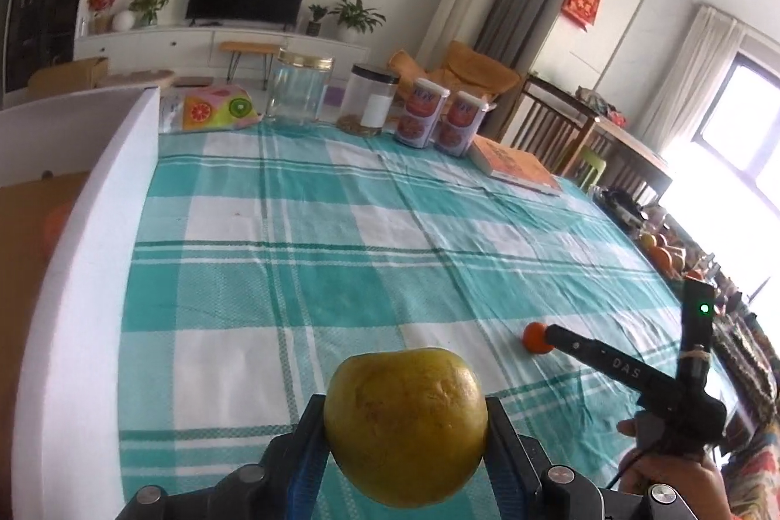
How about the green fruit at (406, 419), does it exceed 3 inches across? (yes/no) No.
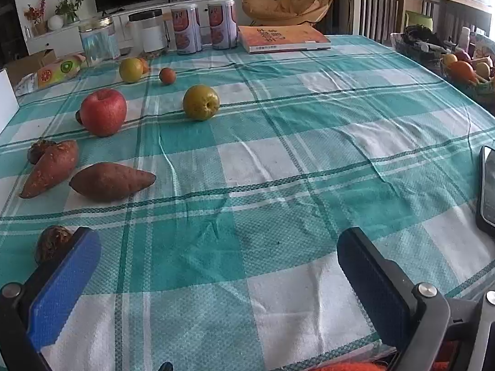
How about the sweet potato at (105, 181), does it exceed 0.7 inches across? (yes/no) Yes.
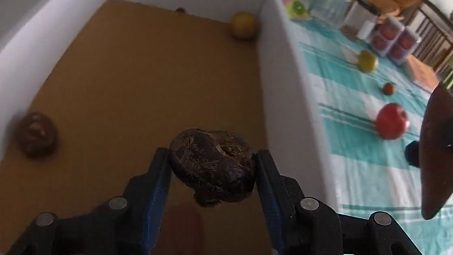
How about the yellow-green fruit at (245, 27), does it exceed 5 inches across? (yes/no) No.
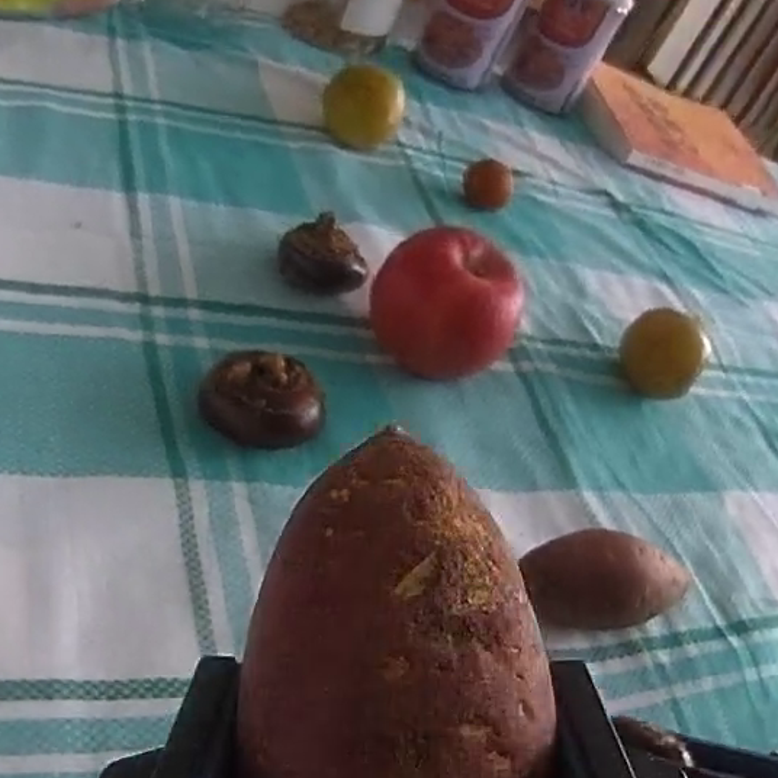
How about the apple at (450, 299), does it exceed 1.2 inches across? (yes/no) Yes.
